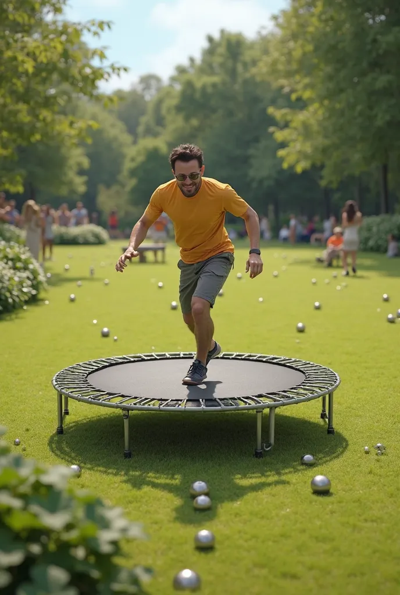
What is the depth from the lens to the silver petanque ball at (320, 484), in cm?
475.4
